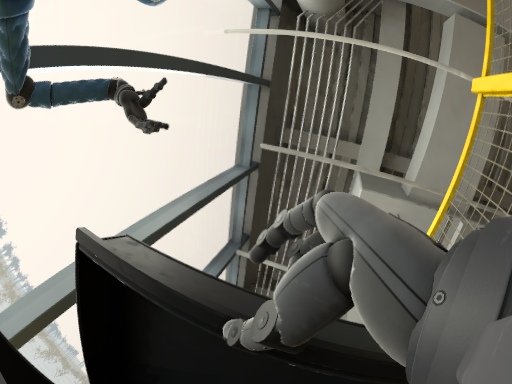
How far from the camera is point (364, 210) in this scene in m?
0.09

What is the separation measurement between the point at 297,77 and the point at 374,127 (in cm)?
126.0

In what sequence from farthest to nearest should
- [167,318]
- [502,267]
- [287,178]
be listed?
[287,178]
[167,318]
[502,267]

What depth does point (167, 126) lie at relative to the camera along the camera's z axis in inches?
20.45

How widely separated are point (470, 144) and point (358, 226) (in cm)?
93.4

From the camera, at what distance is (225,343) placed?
235mm

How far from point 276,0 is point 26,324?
2976mm

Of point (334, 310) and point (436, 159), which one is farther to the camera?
point (436, 159)

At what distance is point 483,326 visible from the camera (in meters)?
0.02

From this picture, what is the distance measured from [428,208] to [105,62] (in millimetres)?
2340

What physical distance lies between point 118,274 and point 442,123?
7.268 ft

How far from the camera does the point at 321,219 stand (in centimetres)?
11.1

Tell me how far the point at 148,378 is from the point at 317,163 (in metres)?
3.15

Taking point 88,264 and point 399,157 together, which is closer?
point 88,264

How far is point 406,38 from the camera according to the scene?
82.98 inches

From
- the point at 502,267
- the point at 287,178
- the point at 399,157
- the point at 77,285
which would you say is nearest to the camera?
the point at 502,267

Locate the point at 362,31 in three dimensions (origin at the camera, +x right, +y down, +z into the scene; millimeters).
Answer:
(1364, -2056, 2301)

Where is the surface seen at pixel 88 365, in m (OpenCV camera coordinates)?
(-0.247, 0.256, 0.215)

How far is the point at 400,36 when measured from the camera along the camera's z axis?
167.6 centimetres

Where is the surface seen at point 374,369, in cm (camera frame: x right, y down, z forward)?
(8.3, 12.4, 11.6)

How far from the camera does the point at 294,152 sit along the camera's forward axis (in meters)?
1.08

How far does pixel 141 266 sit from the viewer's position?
18.3 centimetres

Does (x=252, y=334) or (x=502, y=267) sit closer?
(x=502, y=267)
